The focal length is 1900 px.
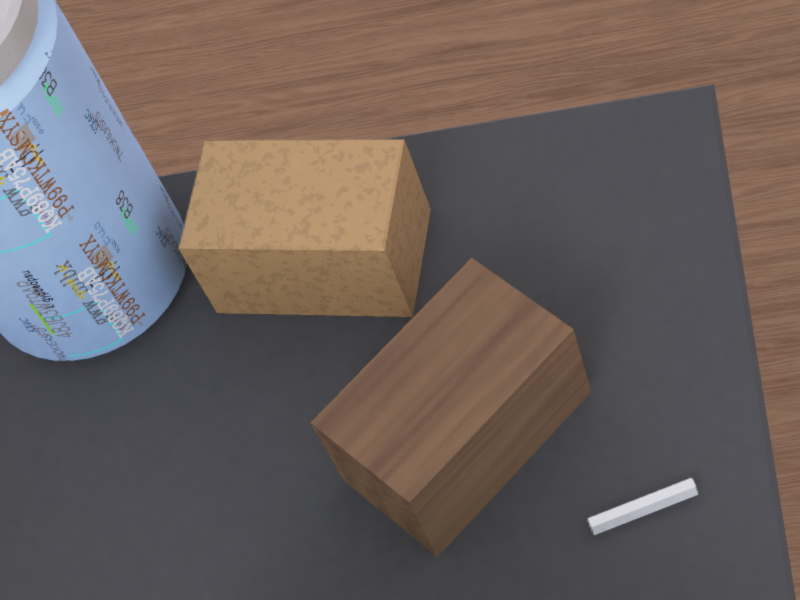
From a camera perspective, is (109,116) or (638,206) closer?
(109,116)

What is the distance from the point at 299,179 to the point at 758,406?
16.2cm

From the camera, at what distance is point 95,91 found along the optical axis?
0.579 m

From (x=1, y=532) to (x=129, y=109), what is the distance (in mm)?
1312

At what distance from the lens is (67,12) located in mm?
1985

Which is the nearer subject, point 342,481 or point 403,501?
point 403,501

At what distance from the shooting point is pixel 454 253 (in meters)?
0.637

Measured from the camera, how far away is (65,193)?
57.5cm

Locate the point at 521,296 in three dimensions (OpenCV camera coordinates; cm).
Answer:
(3.7, -0.1, 57.5)

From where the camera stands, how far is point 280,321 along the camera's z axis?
25.12 inches

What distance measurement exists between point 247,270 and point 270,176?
1.23 inches

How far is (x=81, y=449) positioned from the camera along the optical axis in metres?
0.630

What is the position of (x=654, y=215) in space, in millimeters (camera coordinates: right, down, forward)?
(84, -28, 627)

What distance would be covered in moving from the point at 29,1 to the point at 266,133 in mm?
1305

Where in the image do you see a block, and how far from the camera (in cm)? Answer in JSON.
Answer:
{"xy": [454, 405], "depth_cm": 56.1}

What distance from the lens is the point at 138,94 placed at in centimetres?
190.5

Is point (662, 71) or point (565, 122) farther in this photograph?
point (662, 71)

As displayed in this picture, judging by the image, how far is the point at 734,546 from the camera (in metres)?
0.562
